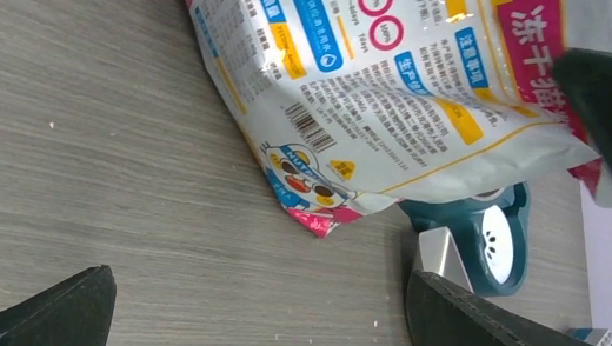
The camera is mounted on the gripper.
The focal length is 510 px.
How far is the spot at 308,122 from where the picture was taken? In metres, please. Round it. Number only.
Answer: 0.29
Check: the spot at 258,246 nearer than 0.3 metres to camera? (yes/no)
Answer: no
